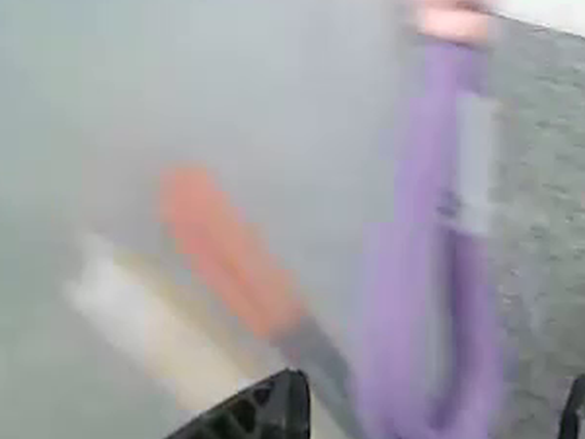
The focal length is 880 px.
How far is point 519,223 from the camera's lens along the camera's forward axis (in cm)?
36.3

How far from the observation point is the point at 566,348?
0.311 m

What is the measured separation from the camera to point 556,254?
1.141 feet

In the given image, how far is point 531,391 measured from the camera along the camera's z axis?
298mm

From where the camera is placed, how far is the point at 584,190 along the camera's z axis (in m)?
0.378

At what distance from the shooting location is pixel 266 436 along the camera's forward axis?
0.109 m

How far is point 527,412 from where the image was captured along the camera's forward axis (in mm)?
291
